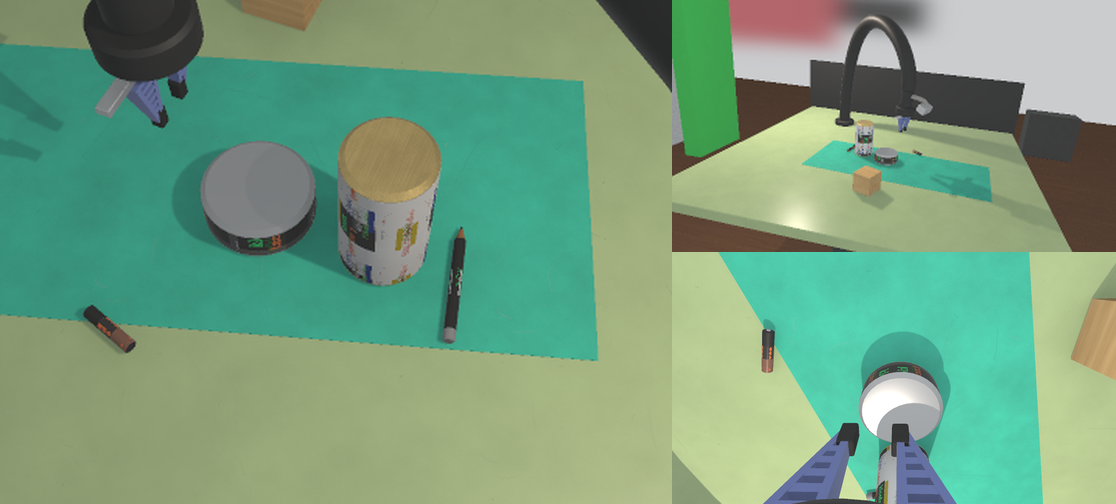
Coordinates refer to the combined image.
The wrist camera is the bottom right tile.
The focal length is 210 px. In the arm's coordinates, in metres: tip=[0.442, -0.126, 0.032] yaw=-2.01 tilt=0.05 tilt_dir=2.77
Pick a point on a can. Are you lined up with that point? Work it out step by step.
Can: at (900, 401)
Spot straight below the gripper: (885, 354)
Offset right in the image ≈ 0.015 m
Offset up in the image ≈ -0.035 m
Image right, in the arm's axes = (cos(yaw), sin(yaw)) = (cos(-2.01), sin(-2.01)) = (-0.425, -0.905)
Image up, in the arm's axes = (-sin(yaw), cos(yaw)) = (0.905, -0.425)
Move = offset right × image right + offset up × image up = 0.015 × (-0.425, -0.905) + (-0.035) × (0.905, -0.425) = (-0.038, 0.001) m
Goal = tip + move = (0.442, -0.126) + (-0.038, 0.001) = (0.404, -0.125) m
Distance to move = √((-0.038)² + 0.001²) = 0.038 m
Lined up (within 0.02 m)? 0.038 ≥ 0.02, so no
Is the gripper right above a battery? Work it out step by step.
Battery: at (767, 350)
Spot straight below the gripper: (885, 354)
Offset right in the image ≈ -0.116 m
Offset up in the image ≈ 0.005 m
Image right, in the arm's axes = (cos(yaw), sin(yaw)) = (cos(-2.01), sin(-2.01)) = (-0.425, -0.905)
Image up, in the arm's axes = (-sin(yaw), cos(yaw)) = (0.905, -0.425)
Move = offset right × image right + offset up × image up = -0.116 × (-0.425, -0.905) + 0.005 × (0.905, -0.425) = (0.054, 0.103) m
Goal = tip + move = (0.442, -0.126) + (0.054, 0.103) = (0.496, -0.023) m
Distance to move = √(0.054² + 0.103²) = 0.116 m
Lined up (within 0.02 m)? 0.116 ≥ 0.02, so no
